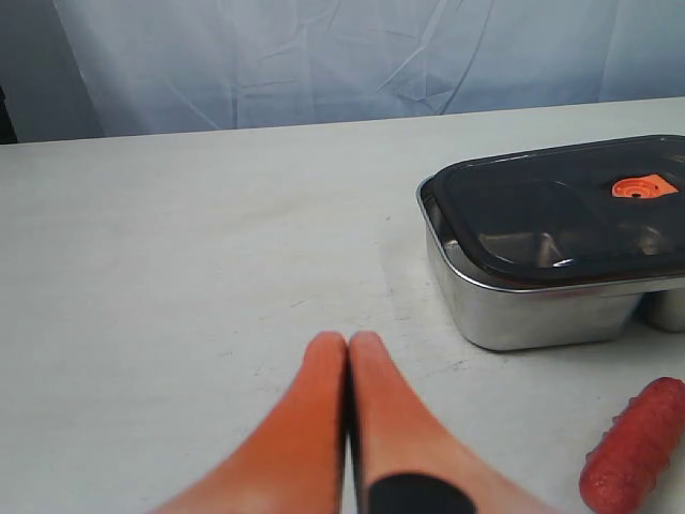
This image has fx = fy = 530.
Determine where the red sausage lies with respect to the gripper's fingertips, reporting x, y, z in cm with camera axes x right, y up, z backward.

(13.0, -7.6, -12.8)

What is the vector from the point where the gripper's fingertips close together to the orange valve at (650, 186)? Camera axes: x right, y up, z backward. Unit: cm.

(19.8, 6.2, -22.4)

What move, in cm along the camera axes (x right, y up, z backward), would bring the gripper's fingertips exactly to the lid?

(14.9, 4.4, -21.6)

